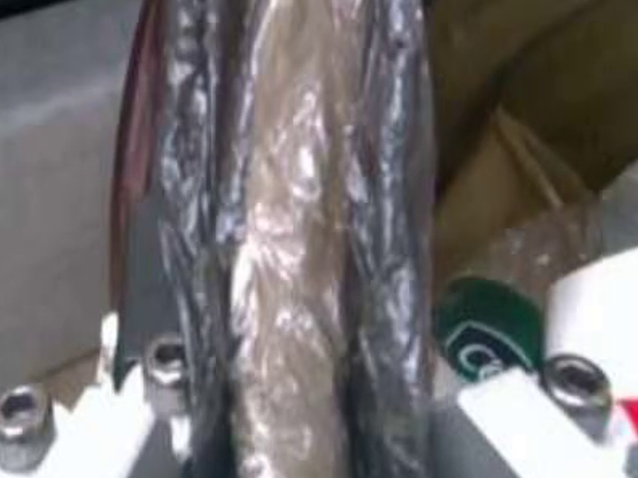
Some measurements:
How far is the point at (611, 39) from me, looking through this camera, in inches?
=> 10.4 in
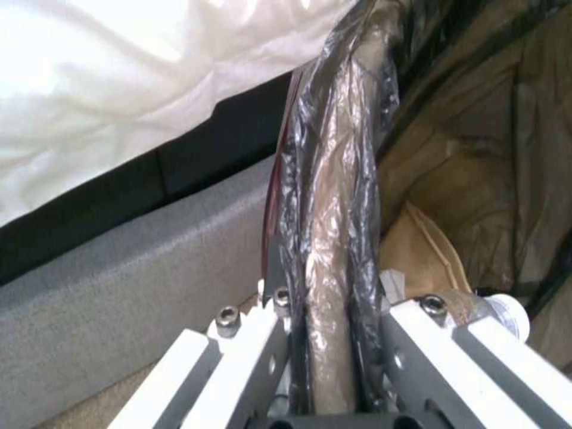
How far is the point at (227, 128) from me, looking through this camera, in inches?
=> 14.2 in
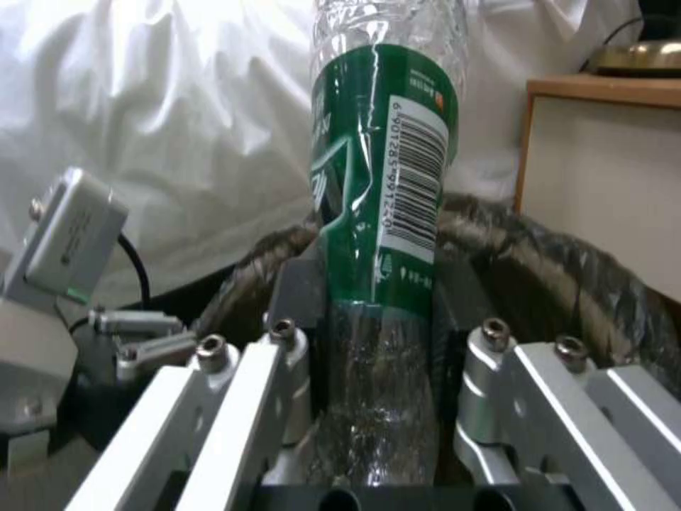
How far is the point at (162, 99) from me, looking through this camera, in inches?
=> 15.0 in
